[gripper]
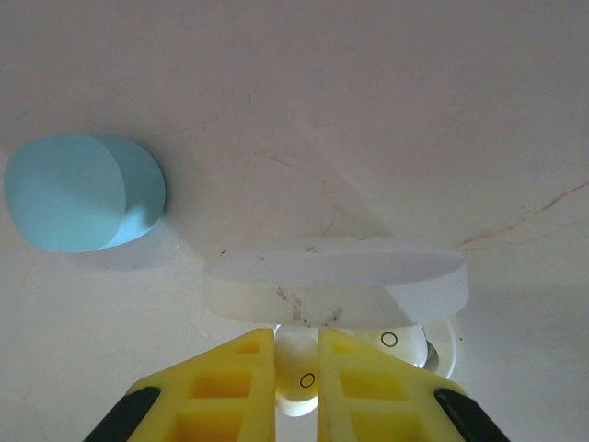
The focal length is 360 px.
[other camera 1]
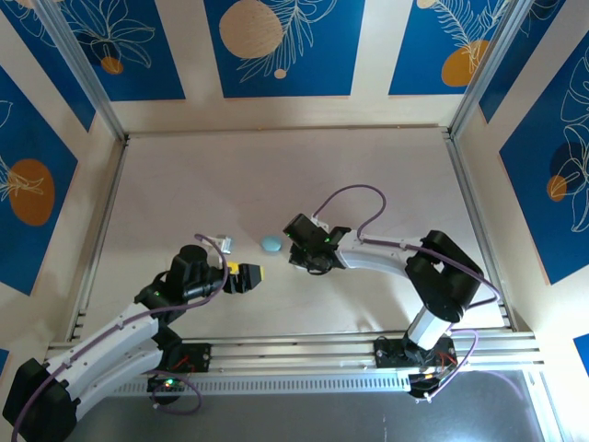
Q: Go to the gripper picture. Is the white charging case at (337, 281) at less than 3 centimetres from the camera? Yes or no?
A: No
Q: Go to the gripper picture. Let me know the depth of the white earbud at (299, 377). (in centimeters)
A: 8.3
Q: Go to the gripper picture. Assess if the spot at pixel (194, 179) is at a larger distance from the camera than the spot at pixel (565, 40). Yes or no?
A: Yes
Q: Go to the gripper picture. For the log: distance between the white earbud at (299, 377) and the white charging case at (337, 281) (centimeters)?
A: 3.0
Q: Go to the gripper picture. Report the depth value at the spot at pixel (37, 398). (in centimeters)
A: 18.5
